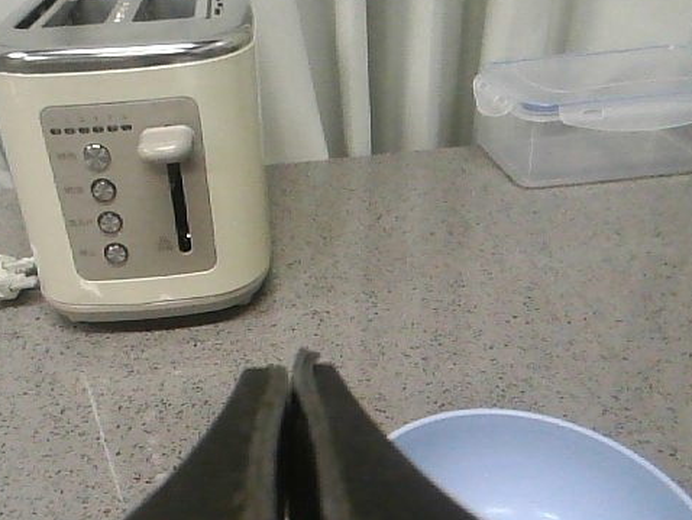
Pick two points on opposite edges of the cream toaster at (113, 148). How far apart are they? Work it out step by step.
Physical span ~ 14.0 cm
Opposite edges: (8, 157), (259, 136)
Span in the image = sqrt((259 - 8)**2 + (157 - 136)**2) = 252 px
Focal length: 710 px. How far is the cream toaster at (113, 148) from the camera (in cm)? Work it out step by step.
Depth = focal length * physical span / span in the image = 710 * 14.0 / 252 = 39.4 cm
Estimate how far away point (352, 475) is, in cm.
8.1
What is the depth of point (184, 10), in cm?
53.2
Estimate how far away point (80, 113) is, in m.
0.374
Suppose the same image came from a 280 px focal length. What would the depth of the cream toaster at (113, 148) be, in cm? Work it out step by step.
Depth = focal length * physical span / span in the image = 280 * 14.0 / 252 = 15.6 cm
